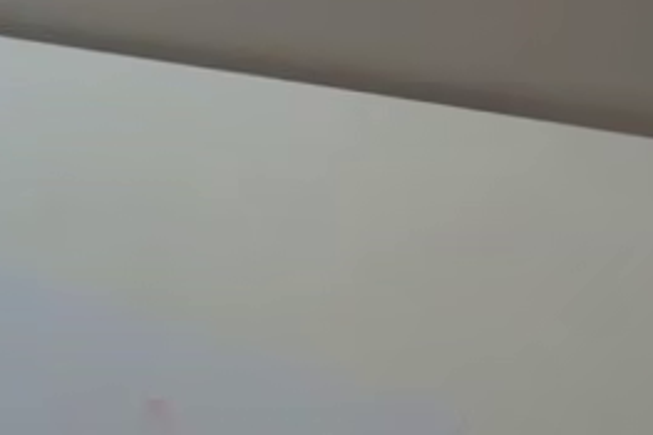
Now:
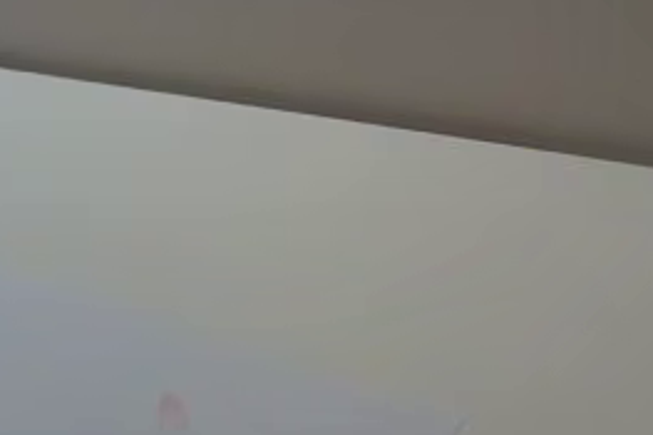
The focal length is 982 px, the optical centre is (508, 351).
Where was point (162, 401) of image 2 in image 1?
[146, 404]
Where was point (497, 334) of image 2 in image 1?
[504, 328]
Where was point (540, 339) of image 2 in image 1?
[549, 333]
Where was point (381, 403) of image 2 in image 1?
[379, 406]
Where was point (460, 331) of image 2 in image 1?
[464, 325]
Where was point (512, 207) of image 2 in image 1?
[520, 187]
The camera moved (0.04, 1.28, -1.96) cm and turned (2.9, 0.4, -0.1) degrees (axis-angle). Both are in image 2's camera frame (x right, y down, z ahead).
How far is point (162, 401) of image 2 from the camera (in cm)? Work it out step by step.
Same point in image 1: (146, 404)
Lens distortion: small
Without the rotation = (146, 404) rotated by (-2.9, -0.4, 0.1) degrees = (137, 454)
Shift in y = 454 − 401 = 53 px
Pixels from centre = 454 − 351 = 103 px
Depth = (focal length × move down − pixels from centre × move ahead) / shift = (982 × 1.28 − 103 × (-1.96)) / 53 = (1256.96 − (-201.88)) / 53 = 1458.84 / 53 = 27.5 cm
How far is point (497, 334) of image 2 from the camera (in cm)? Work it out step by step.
Same point in image 1: (504, 328)
Lens distortion: small
Without the rotation = (504, 328) rotated by (-2.9, -0.4, 0.1) degrees = (497, 378)
Shift in y = 378 − 334 = 44 px
Pixels from centre = 378 − 351 = 27 px
Depth = (focal length × move down − pixels from centre × move ahead) / shift = (982 × 1.28 − 27 × (-1.96)) / 44 = (1256.96 − (-52.92)) / 44 = 1309.88 / 44 = 29.8 cm
